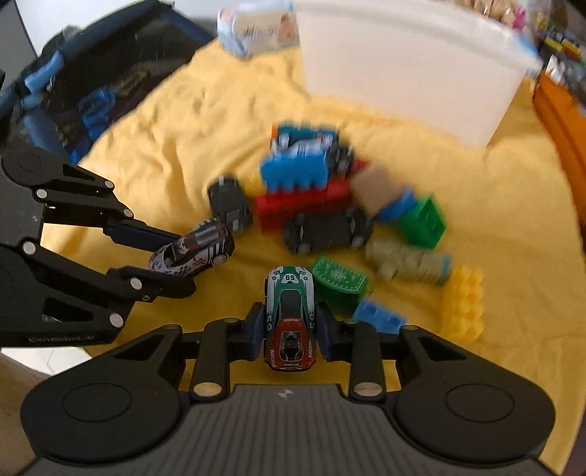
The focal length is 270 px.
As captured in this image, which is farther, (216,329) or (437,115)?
(437,115)

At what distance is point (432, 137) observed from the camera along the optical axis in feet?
0.807

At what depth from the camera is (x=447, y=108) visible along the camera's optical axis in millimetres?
216

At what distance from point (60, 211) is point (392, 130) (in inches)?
11.33

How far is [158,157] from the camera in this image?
0.830 feet

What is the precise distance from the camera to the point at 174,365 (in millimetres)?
72

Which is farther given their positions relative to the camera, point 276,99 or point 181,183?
point 276,99

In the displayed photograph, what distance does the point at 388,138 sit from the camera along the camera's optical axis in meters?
0.246

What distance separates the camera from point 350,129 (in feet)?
0.838

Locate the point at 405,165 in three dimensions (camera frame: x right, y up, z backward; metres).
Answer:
(0.108, 0.072, -0.229)

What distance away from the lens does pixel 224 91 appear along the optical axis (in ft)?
1.007

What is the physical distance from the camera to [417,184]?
0.218 m

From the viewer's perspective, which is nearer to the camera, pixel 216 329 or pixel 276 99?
pixel 216 329

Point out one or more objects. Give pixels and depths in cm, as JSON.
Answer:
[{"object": "yellow cloth", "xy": [183, 121], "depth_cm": 28.2}, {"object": "green car", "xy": [291, 317], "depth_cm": 11.5}, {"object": "white bin", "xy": [410, 66], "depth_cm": 20.0}, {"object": "dark case", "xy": [92, 81], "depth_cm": 58.7}]

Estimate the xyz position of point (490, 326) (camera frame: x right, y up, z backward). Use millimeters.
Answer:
(154, -63, -161)

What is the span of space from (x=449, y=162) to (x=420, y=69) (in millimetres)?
96

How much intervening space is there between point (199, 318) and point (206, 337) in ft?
0.328

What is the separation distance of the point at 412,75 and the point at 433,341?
245 millimetres
